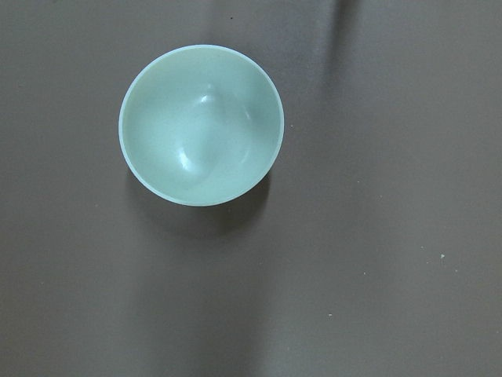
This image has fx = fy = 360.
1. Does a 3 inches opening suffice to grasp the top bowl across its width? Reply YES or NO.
NO
